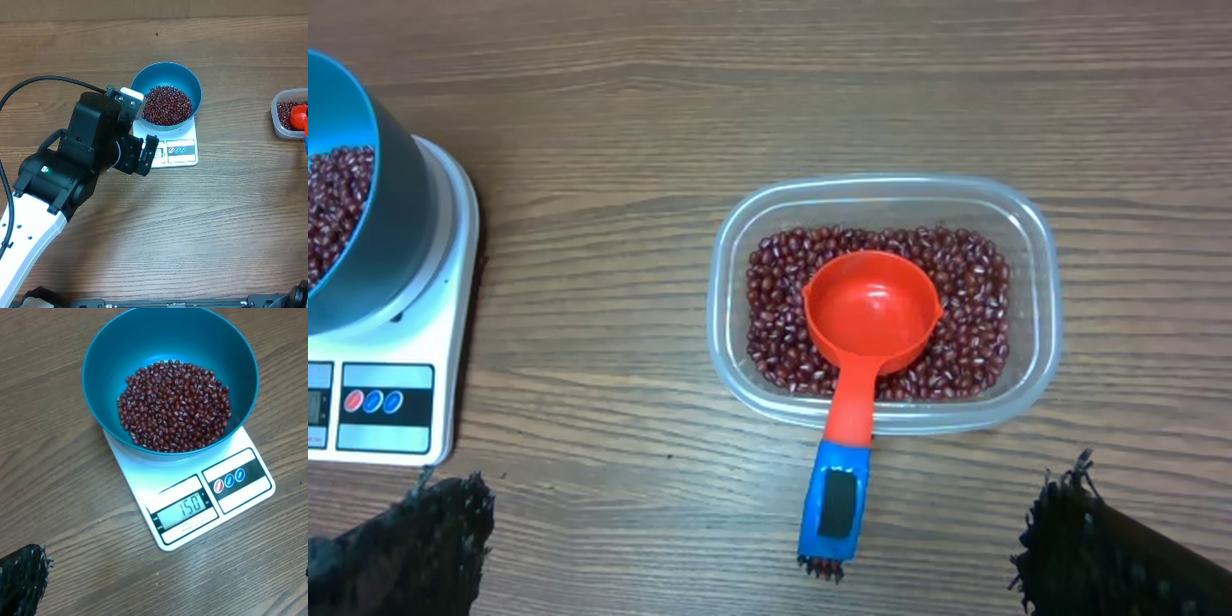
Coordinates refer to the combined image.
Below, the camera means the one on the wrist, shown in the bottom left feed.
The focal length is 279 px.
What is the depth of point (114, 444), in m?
0.323
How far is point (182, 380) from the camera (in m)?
0.319
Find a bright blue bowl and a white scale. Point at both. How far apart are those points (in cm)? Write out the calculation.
Bright blue bowl: at (170, 380), depth ≈ 31.8 cm
White scale: at (203, 498), depth ≈ 31.8 cm
Gap across the image ≈ 13.9 cm
Depth gap = 31.8 - 31.8 = 0.0 cm
Distance = √(gap across the image² + depth gap²) = √(13.9² + 0.0²) = 13.9 cm
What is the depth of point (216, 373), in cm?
33.2
